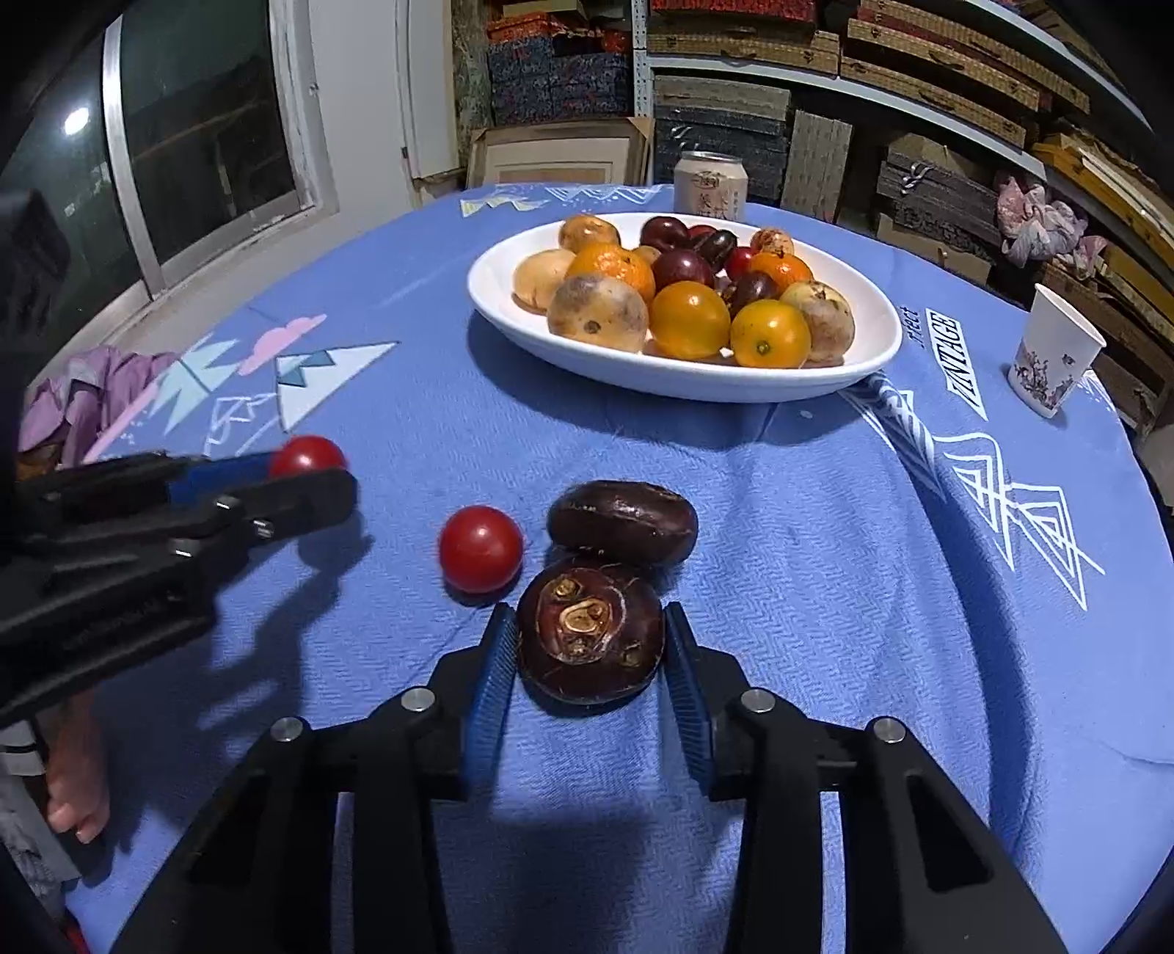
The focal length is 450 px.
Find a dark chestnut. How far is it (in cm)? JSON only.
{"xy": [588, 617], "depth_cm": 10.9}
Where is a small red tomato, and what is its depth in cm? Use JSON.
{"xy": [478, 541], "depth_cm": 12.9}
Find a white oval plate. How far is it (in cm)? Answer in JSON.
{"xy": [491, 276], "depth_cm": 24.5}
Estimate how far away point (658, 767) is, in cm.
10.4
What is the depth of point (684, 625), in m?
0.11
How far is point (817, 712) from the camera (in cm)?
10.9
